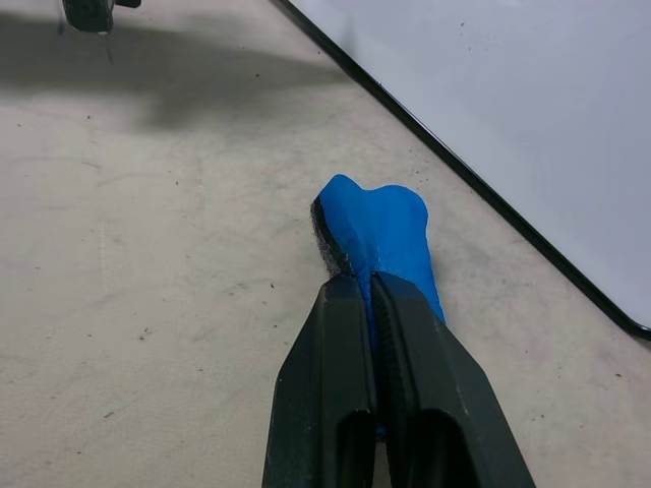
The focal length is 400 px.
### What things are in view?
Black gripper, blue eraser, black-edged white board, pale surface, dark object at top left

### The surface at <635, 23> is less than 0.3 m from camera, true? Reply YES or NO.
YES

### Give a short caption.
Gripper holding a blue eraser

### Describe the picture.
A black gripper holds a blue object with a dark fuzzy side, like an eraser, above a speckled pale surface beside a white board with a black edge.

